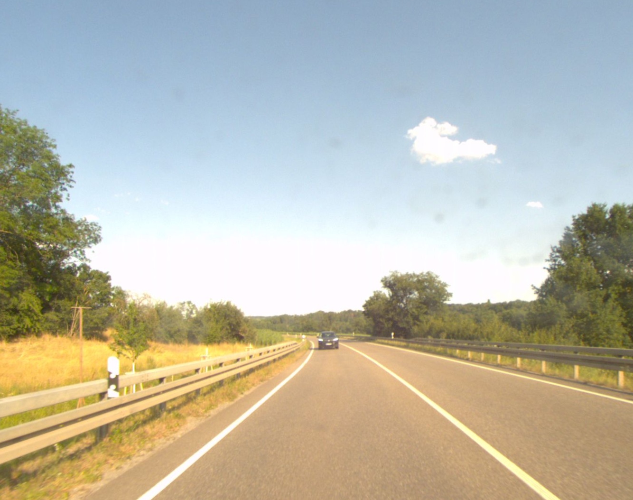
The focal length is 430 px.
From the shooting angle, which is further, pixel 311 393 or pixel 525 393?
pixel 311 393

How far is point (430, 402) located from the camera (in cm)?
920

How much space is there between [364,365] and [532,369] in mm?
7330

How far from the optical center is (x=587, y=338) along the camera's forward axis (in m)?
32.9

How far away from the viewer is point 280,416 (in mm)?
8315

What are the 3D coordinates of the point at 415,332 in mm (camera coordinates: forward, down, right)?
(49237, 9688, 11788)

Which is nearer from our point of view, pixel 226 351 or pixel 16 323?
pixel 16 323

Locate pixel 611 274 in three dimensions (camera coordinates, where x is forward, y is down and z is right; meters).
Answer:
(44.87, 2.55, 31.82)

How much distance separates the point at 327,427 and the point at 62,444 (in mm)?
3984

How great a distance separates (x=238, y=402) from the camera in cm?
1030

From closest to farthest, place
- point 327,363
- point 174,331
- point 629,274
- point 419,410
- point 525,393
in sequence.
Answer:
point 419,410
point 525,393
point 327,363
point 629,274
point 174,331

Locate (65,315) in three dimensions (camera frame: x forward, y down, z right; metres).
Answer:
(50.50, 7.64, -28.28)

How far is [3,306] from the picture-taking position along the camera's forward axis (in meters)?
39.4

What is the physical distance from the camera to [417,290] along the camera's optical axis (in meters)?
52.2

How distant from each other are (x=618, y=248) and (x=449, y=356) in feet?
115

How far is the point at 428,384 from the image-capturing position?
39.9 feet

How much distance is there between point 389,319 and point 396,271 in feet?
20.2

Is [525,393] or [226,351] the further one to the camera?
[226,351]

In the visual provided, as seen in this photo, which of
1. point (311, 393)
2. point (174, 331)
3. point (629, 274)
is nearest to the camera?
point (311, 393)

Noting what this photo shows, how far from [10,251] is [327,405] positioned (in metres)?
47.1

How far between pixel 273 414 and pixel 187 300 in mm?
64745

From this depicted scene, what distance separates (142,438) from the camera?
6.46 m

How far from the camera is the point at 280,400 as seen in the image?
10264 mm
